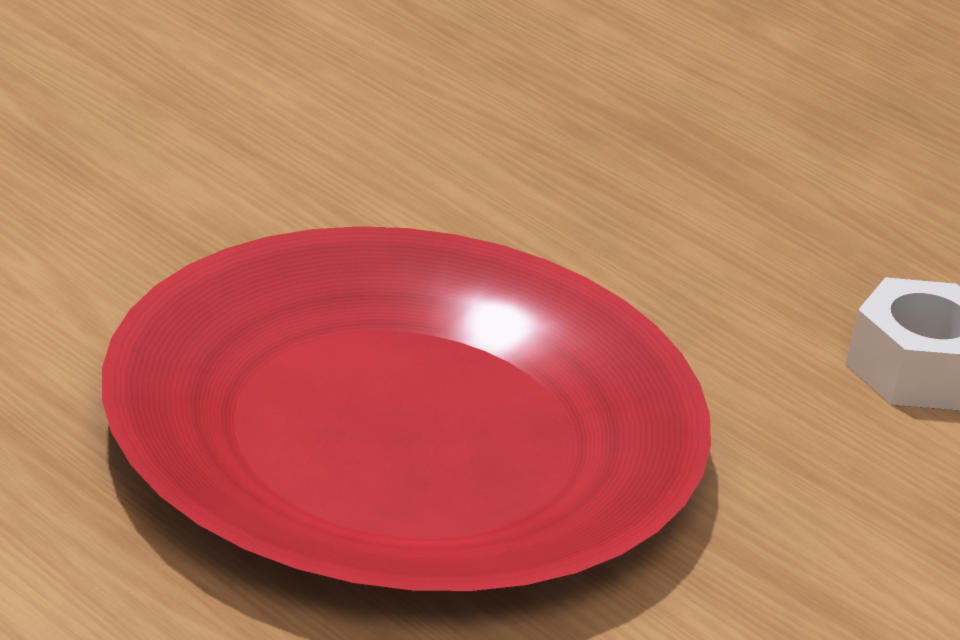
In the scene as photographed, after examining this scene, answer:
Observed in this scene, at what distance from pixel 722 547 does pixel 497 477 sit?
64mm

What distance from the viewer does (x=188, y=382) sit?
2.334 ft

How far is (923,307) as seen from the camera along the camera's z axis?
0.779 meters

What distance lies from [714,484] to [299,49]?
26.4 centimetres

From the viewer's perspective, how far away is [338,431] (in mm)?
711

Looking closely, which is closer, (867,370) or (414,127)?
(867,370)

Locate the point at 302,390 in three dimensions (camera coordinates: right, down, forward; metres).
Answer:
(-0.050, 0.020, 0.725)

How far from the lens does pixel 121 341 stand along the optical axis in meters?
0.712

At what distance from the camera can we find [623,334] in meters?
0.748

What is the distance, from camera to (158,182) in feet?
2.677

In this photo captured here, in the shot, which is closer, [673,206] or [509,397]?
[509,397]

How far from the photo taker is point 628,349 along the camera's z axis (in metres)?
0.744

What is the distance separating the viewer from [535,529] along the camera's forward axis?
2.224ft

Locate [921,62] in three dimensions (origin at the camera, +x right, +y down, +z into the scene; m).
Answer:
(0.164, -0.096, 0.948)

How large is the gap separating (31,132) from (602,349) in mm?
213

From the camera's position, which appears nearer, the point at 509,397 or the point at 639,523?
the point at 639,523

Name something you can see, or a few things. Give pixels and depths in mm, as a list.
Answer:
- plate (406,408): 724 mm

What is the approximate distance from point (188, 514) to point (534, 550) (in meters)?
0.090
